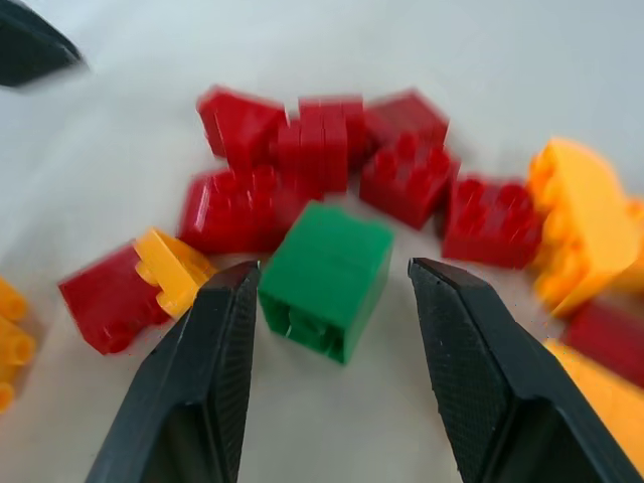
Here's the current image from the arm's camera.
camera to the green block at pixel (327, 278) distance pls
I need it in cm. Answer: Its depth is about 11.4cm.
Roughly how far is the point at (151, 318) from the green block at pixel (327, 278) in the actual scene, in cm? Answer: That's roughly 6.0cm.
I'd like the distance from the camera to the point at (52, 68). I need it in cm. Answer: The camera is 12.4cm from the point at (52, 68).
Do you think the point at (471, 297) or the point at (340, 179) is closer to the camera? Answer: It looks like the point at (471, 297) is nearer.
